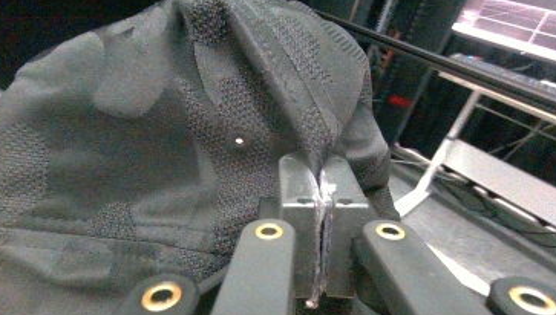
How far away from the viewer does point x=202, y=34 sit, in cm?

~12.5 cm.

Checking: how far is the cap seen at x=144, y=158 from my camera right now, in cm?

~13.9 cm.

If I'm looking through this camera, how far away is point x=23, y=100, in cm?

~12.8 cm.

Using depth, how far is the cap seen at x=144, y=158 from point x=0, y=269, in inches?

~2.5 in.

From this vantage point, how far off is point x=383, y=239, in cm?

~7.0 cm.

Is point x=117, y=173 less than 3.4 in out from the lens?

No.

